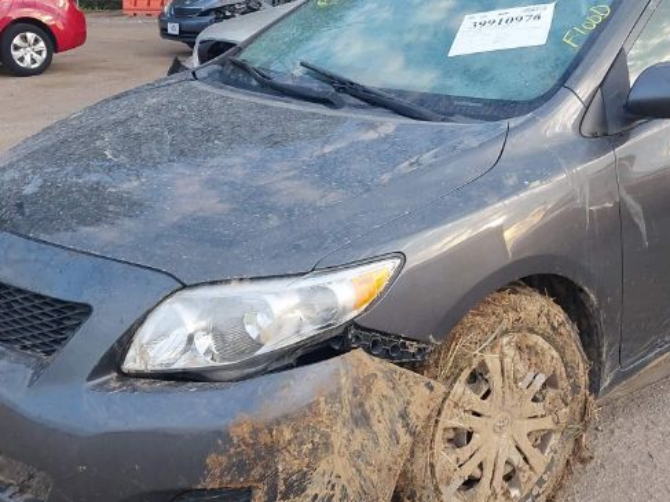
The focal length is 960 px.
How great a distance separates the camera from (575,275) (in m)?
2.68

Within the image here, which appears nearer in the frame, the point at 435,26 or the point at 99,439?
the point at 99,439

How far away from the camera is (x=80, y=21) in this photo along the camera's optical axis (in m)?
12.4

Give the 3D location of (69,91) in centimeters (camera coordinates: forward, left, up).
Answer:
(1092, 292, 177)

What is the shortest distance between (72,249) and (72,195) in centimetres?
29

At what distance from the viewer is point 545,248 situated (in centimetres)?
256

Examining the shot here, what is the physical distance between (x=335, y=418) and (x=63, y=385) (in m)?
0.61

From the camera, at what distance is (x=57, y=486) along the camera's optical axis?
88.6 inches

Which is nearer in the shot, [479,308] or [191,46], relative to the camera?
[479,308]

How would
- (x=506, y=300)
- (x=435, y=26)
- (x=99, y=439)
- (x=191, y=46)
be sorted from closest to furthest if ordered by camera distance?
(x=99, y=439) < (x=506, y=300) < (x=435, y=26) < (x=191, y=46)

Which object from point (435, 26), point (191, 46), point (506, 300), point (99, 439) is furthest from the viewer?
point (191, 46)

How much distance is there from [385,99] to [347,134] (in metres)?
0.26

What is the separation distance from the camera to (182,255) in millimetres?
2259

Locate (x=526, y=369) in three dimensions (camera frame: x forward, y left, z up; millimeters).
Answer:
(2619, -528, -327)

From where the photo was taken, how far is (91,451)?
2.17 metres

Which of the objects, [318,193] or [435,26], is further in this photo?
[435,26]

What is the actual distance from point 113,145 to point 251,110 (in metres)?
0.44

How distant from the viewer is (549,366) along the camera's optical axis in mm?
2672

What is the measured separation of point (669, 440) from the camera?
10.6 feet

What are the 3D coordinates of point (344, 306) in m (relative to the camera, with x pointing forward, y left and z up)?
(2.21, -0.02, -0.13)

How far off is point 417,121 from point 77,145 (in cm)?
105

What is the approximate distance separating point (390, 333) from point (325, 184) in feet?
1.48

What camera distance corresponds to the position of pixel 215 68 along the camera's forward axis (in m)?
3.76
